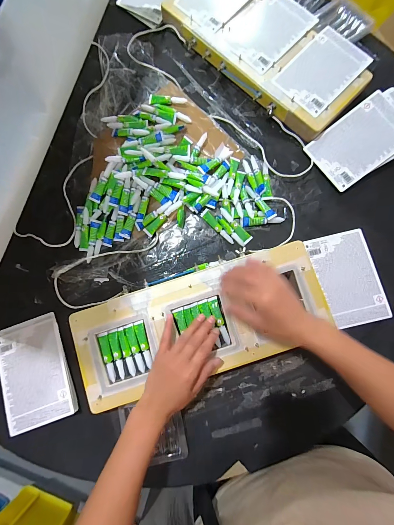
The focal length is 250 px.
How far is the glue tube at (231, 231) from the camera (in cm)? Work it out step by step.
Endpoints: (217, 216), (242, 247)
Actual size: about 7.5 cm
Apparent size = sqrt((242 - 217)^2 + (247 - 216)^2) = 40 px
Depth = focal length * actual size / apparent size = 250 * 7.5 / 40 = 46.9 cm
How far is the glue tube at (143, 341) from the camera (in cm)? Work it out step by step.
Endpoints: (138, 321), (149, 369)
Actual size: about 8.4 cm
Apparent size = sqrt((149 - 138)^2 + (369 - 321)^2) = 49 px
Depth = focal length * actual size / apparent size = 250 * 8.4 / 49 = 42.9 cm
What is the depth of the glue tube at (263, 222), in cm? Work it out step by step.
Endpoints: (242, 221), (284, 220)
Actual size: about 8.0 cm
Apparent size = sqrt((284 - 242)^2 + (221 - 220)^2) = 42 px
Depth = focal length * actual size / apparent size = 250 * 8.0 / 42 = 47.6 cm
